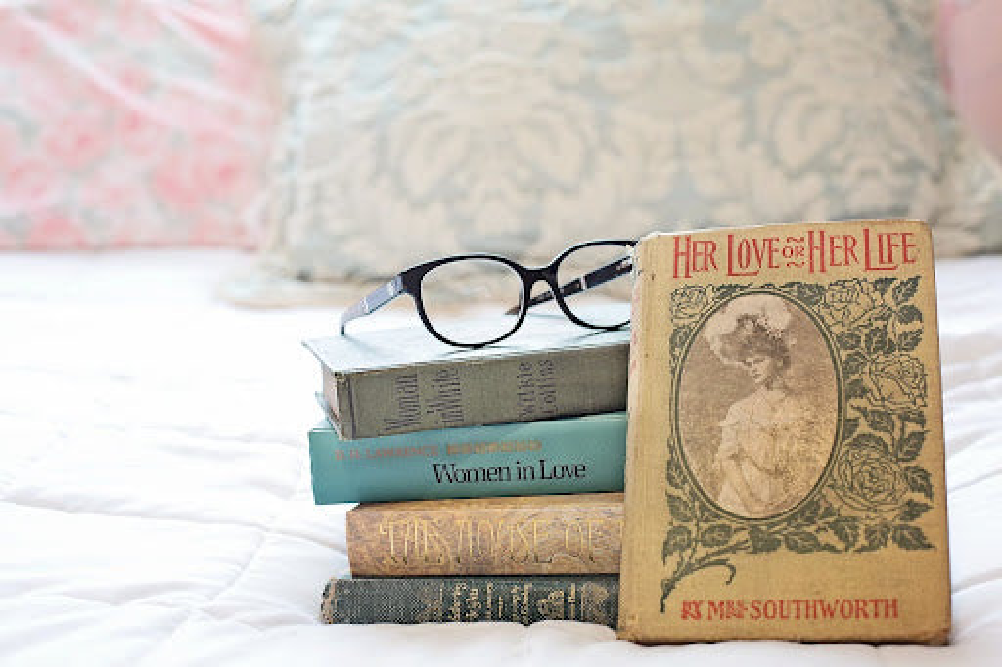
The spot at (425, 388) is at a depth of 755 millimetres.
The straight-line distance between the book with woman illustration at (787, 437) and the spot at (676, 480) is 55 millimetres.
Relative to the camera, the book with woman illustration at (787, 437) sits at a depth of 705 millimetres.
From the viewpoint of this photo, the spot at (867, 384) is 705 millimetres away.
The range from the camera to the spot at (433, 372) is 754 millimetres.
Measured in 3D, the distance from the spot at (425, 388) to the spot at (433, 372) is 9 millimetres.
